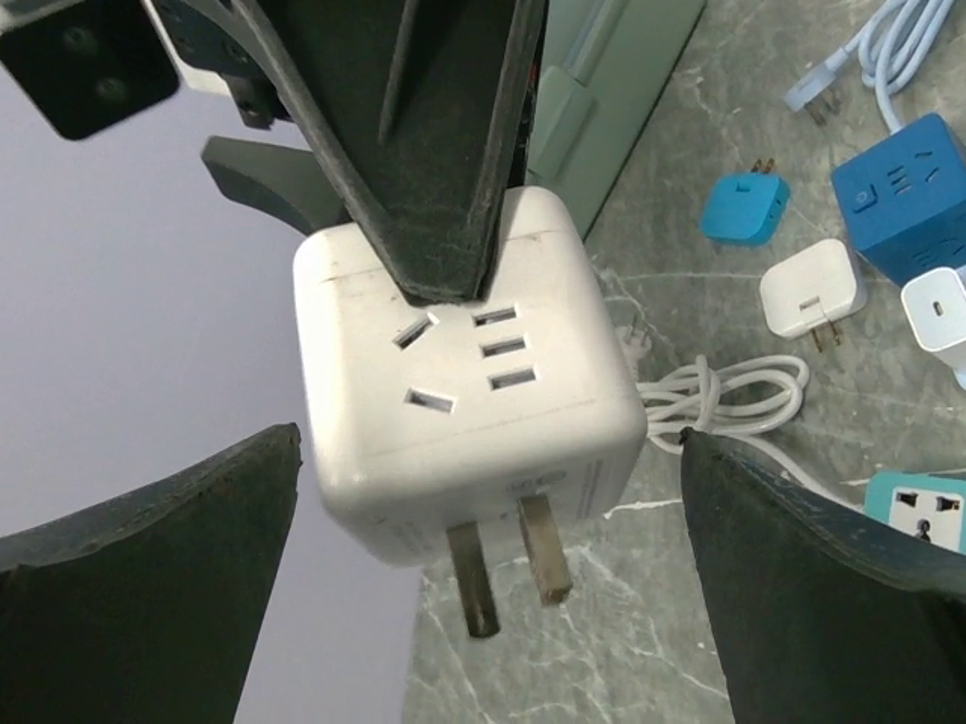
Q1. With col = 1 - int(2 * x / width), which index would the plug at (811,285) get, column 0 or column 1?
A1. Column 0.

Q2. To centre the plug, which direction would be counterproductive to pan, left or right?
A2. Left.

